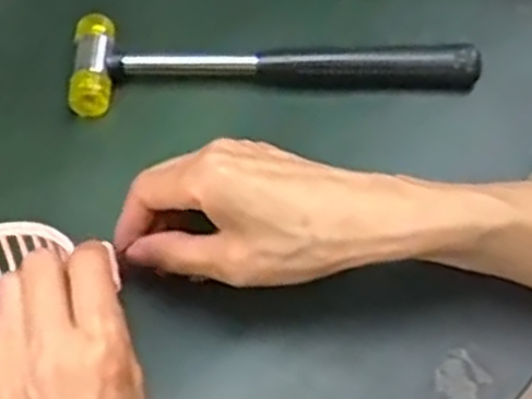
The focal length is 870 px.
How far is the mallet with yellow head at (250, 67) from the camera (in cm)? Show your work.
Endpoints: (71, 67), (480, 67)
Physical size ≈ 24.5 cm
Size in the image = 480 - 71 = 409 px
Depth = focal length × physical size / size in the image = 870 × 24.5 / 409 = 52.1 cm
